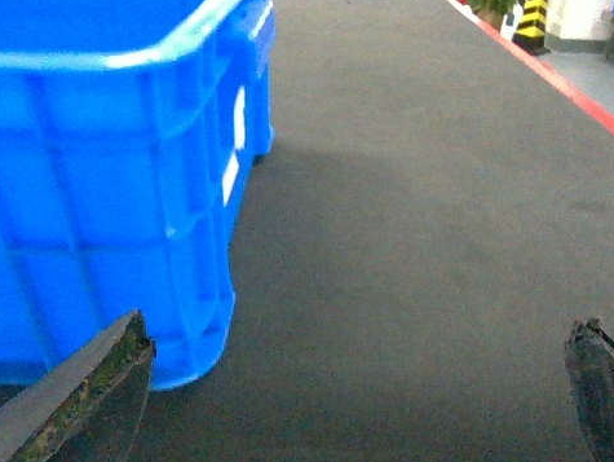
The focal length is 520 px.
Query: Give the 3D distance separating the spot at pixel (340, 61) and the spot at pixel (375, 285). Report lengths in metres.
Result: approx. 0.550 m
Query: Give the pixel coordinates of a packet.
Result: I can't answer that: there isn't a packet in the photo.
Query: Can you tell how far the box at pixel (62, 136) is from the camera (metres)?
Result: approx. 0.181 m
